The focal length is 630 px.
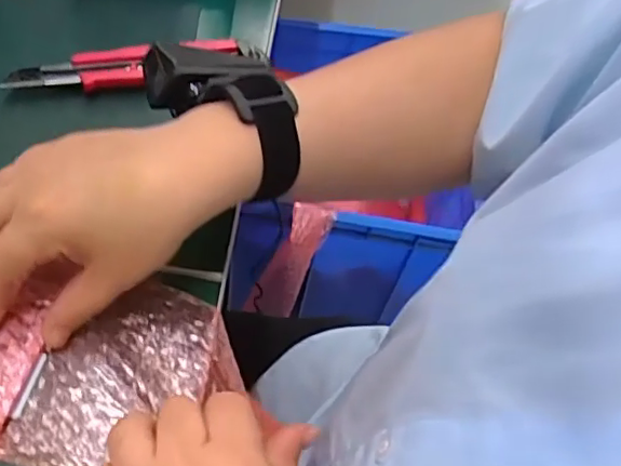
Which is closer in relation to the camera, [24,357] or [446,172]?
[24,357]

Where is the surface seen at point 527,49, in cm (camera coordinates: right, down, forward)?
(10.4, -9.1, 35.3)

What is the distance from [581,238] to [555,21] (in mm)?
168

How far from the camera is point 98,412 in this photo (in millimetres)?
295

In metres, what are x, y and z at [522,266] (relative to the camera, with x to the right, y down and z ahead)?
(0.067, 0.012, 0.229)

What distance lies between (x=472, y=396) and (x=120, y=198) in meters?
0.162

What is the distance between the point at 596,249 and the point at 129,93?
31.0 centimetres

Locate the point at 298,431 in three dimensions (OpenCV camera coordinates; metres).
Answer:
(-0.008, 0.098, 0.310)

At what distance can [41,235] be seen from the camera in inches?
10.49

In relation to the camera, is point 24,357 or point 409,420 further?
point 24,357

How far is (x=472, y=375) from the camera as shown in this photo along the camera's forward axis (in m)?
0.223

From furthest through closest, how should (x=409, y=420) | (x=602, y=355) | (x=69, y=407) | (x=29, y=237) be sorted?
(x=69, y=407), (x=29, y=237), (x=409, y=420), (x=602, y=355)

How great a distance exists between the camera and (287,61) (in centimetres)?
108.6

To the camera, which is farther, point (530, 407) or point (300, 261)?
point (300, 261)

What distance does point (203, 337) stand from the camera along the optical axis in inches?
12.90

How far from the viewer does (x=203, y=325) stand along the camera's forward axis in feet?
1.094

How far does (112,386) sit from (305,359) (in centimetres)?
29.4

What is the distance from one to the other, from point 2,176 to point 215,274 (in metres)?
0.128

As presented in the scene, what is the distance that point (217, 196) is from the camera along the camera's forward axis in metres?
0.302

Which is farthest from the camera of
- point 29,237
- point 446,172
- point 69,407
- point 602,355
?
point 446,172

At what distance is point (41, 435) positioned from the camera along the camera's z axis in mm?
282

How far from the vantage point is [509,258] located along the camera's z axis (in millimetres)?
234

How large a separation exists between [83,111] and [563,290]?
12.68 inches
